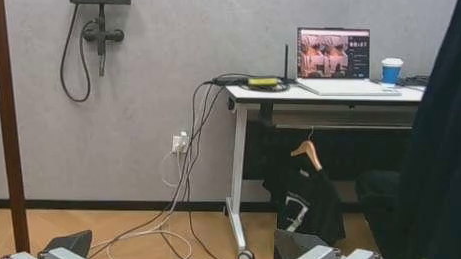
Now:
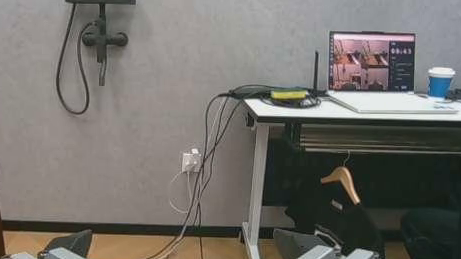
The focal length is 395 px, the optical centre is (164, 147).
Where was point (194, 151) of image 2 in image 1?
[183, 133]
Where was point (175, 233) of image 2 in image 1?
[167, 208]
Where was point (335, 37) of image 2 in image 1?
[302, 32]
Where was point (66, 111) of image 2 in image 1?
[69, 99]
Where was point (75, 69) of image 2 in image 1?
[77, 61]
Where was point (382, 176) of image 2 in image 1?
[345, 152]
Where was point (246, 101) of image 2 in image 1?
[227, 87]
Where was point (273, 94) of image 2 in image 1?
[250, 81]
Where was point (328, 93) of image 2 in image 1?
[297, 80]
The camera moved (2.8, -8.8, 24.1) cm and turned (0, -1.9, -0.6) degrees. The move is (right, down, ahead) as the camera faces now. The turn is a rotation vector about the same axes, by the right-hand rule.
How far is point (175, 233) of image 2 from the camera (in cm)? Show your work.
In image 1: (167, 208)
Lens distortion: small
Corrected for the turn = (167, 208) rotated by (0, 1.9, 0.6) degrees = (179, 208)
Disparity in y = 208 - 233 = -25 px
Pixels from centre = 208 - 147 = 61 px
Depth = (focal length · move down - pixels from centre · move ahead) / disparity = (395 · (-8.8) - 61 · 24.1) / (-25) = (-3476 - 1470.1) / (-25) = -4946.1 / (-25) = 197.8 cm
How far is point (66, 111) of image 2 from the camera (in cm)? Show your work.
In image 1: (69, 99)
Lens distortion: small
Corrected for the turn = (69, 99) rotated by (0, 1.9, 0.6) degrees = (83, 98)
Disparity in x = 83 - 66 = 17 px
Pixels from centre = 83 - 164 = -81 px
Depth = (focal length · move right - pixels from centre · move ahead) / disparity = (395 · 2.8 - (-81) · 24.1) / 17 = (1106 - (-1952.1)) / 17 = 3058.1 / 17 = 179.9 cm
